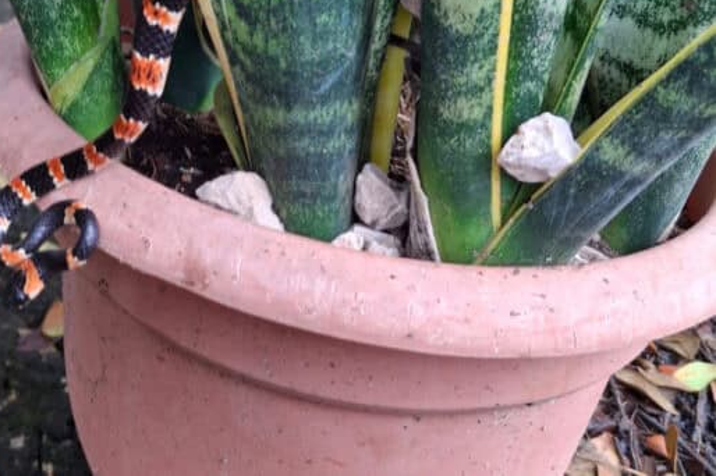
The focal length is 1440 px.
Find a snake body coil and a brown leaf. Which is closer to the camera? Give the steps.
Snake body coil: at (100, 149), depth ≈ 62.1 cm
Brown leaf: at (647, 389), depth ≈ 87.7 cm
Comparison: 62.1 < 87.7
Answer: snake body coil
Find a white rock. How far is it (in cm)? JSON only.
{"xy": [241, 198], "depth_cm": 62.7}
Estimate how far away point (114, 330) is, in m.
0.659
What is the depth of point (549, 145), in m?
0.578
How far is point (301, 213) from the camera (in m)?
0.623
